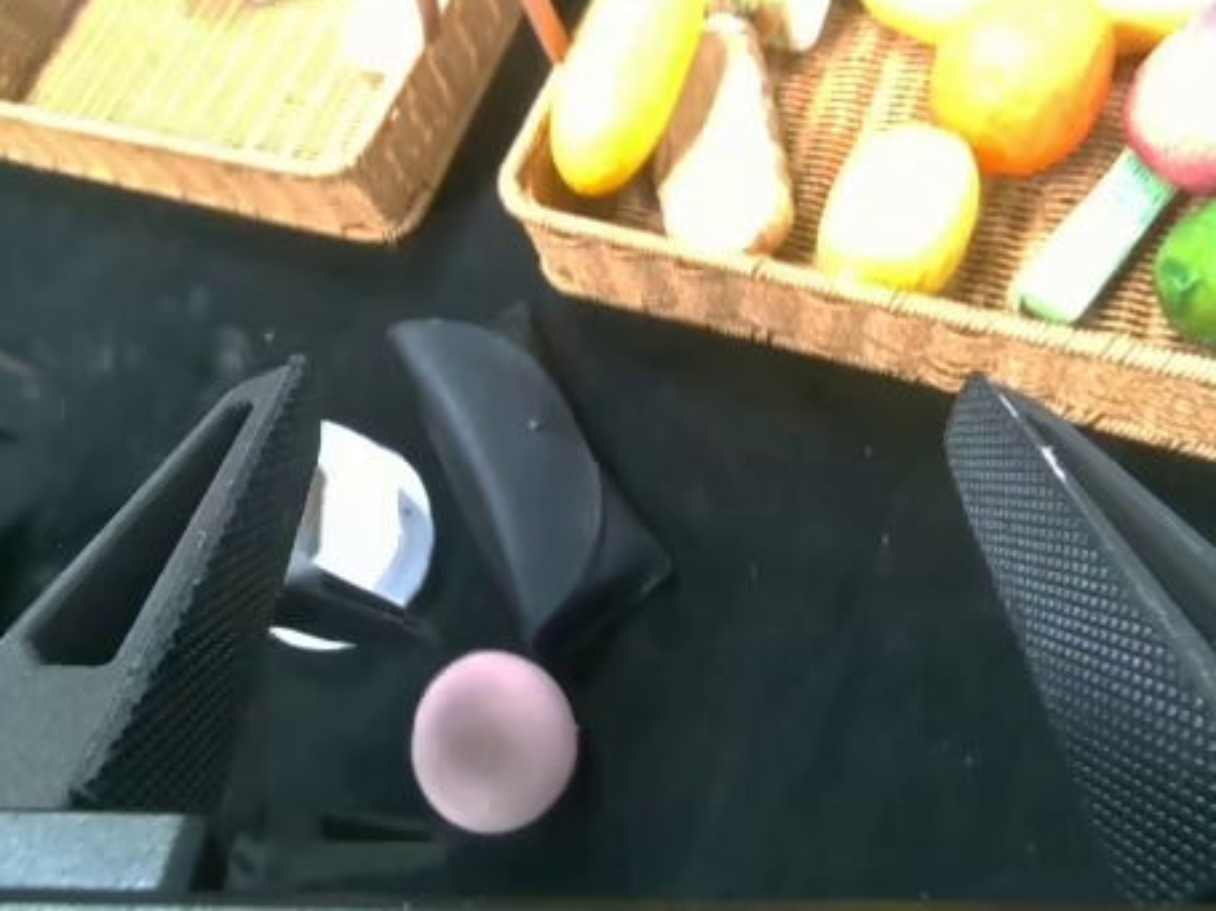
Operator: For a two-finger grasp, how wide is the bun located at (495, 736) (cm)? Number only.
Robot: 6.6
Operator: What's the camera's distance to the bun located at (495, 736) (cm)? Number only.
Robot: 33.8
